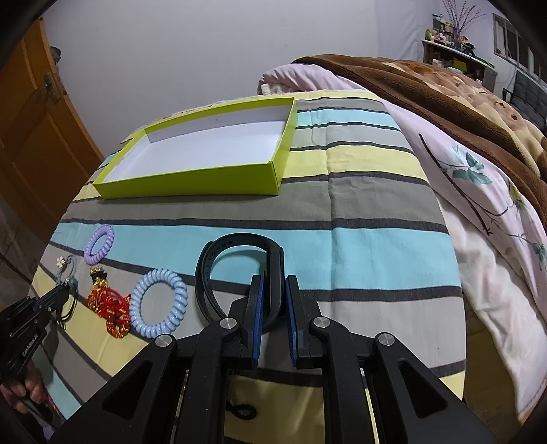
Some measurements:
From the viewpoint of this photo, the spot at x=329, y=226 is 0.15 metres away.
The camera is separated from the spot at x=135, y=163 by 0.29 metres.
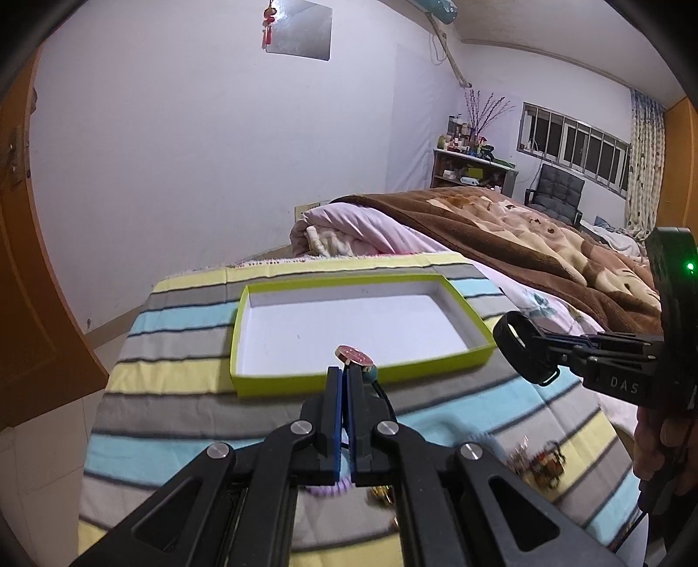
From the viewpoint of this photo, the spot at x=377, y=494 is 0.16 metres away.
The camera is separated from the spot at x=133, y=238 by 0.86 metres.
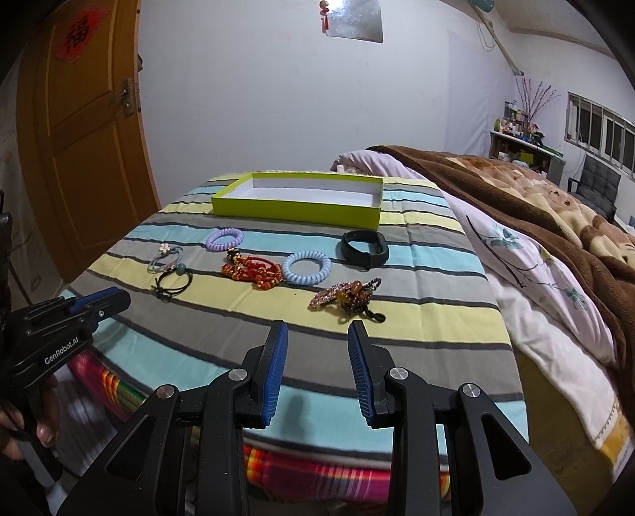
From the viewpoint of this photo, the spot at x=293, y=136 is 1.32 metres away.
The camera is separated from the spot at x=425, y=337 by 0.19 metres.
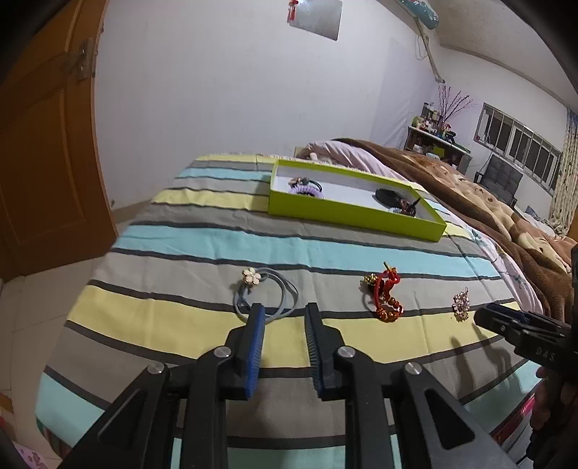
From the viewpoint of this photo, the spot at x=121, y=275 is 0.17 metres away.
The camera is separated from the spot at x=331, y=321 by 0.17 metres.
